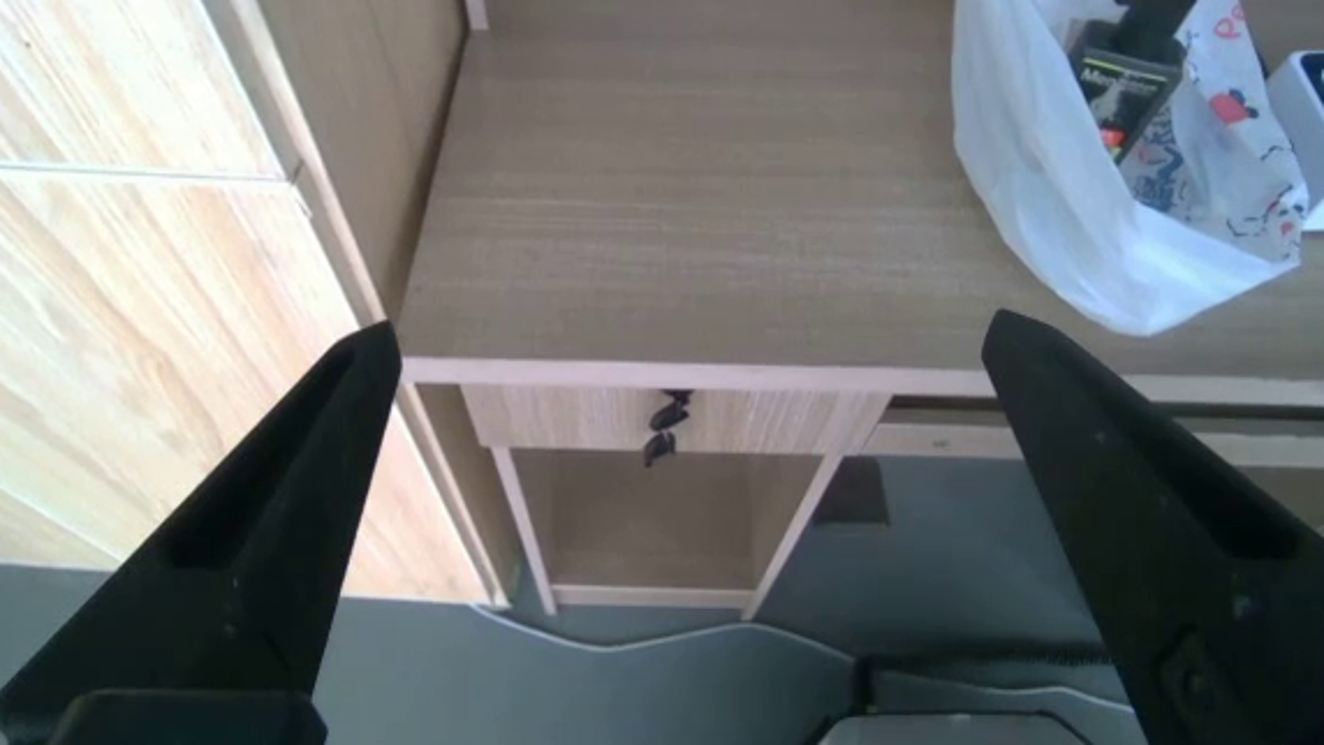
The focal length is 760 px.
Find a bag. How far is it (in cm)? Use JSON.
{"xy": [1151, 237], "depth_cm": 39.3}
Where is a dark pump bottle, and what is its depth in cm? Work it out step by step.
Position in the image: (1123, 52)
Opposite edges: (1085, 25), (1173, 90)
Span in pixels = √((1173 - 1085)² + (90 - 25)²) = 109 px
Real span ≈ 6.6 cm
Distance = focal length × real span / span in pixels = 760 × 6.6 / 109 = 46.0 cm
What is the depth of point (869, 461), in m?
1.198
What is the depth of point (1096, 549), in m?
0.102
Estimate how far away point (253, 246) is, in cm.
41.5
